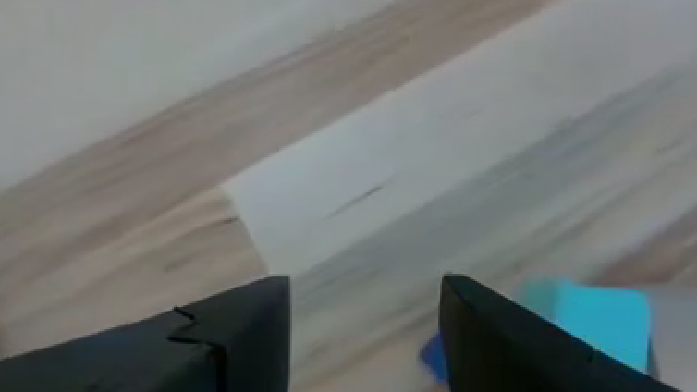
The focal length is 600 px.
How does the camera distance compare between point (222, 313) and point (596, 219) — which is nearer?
point (222, 313)

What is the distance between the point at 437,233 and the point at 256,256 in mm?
66

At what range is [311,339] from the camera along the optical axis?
0.21 meters

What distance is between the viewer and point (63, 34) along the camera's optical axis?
0.703 ft

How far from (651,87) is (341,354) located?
0.511ft

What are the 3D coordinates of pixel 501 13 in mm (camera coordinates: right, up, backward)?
(58, 70, -233)

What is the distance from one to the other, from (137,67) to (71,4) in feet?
0.11

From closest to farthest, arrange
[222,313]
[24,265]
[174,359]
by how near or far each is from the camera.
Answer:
[174,359] < [222,313] < [24,265]

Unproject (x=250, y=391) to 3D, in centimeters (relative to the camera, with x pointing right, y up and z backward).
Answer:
(-1.2, -2.4, -7.2)

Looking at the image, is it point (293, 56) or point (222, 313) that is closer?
point (222, 313)

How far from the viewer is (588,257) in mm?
227

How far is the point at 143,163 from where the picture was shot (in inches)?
8.38

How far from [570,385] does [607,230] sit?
0.18m

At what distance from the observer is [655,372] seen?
22.2cm

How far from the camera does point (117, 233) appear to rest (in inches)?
8.23

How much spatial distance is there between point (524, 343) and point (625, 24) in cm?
20.0

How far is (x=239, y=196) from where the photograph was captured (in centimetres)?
21.5

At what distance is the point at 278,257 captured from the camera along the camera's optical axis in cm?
21.5

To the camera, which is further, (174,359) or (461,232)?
(461,232)

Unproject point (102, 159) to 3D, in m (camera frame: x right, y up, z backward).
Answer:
(-0.089, 0.013, -0.211)

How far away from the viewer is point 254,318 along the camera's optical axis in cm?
8.2

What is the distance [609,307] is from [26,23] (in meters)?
0.23

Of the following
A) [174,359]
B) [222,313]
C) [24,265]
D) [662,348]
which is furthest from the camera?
[662,348]
